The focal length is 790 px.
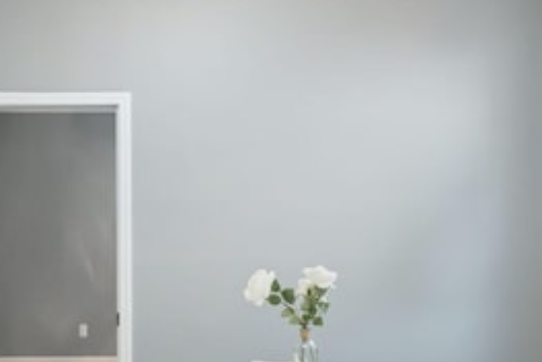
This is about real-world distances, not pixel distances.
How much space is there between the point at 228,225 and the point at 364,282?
0.72 meters

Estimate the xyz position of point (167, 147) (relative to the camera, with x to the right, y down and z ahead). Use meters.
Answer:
(-0.51, -0.16, 3.88)

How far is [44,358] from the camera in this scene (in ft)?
25.8

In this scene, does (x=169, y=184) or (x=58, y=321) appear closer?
(x=169, y=184)

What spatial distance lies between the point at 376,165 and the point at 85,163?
479 cm

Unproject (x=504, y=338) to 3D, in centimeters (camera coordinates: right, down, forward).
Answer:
(113, 77, 385)

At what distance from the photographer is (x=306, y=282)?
260cm

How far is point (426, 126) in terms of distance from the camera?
12.9 feet

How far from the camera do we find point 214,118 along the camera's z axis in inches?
154

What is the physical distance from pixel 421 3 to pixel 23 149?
5231mm

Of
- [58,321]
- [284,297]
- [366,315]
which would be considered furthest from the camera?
[58,321]

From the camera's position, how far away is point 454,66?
396 cm

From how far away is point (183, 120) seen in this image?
3.89 metres

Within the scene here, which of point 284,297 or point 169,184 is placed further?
point 169,184

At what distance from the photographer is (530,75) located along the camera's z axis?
3.97m

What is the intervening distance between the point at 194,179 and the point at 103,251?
173 inches

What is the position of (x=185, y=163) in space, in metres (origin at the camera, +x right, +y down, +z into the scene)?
(-0.42, -0.08, 3.88)

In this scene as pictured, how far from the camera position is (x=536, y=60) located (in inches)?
157

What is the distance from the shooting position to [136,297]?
3797 mm

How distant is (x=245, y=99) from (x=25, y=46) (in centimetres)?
111

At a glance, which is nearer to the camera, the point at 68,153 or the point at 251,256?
the point at 251,256

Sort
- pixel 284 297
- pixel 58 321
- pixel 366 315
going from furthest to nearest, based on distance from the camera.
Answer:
pixel 58 321 > pixel 366 315 > pixel 284 297

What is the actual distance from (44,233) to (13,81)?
14.4ft
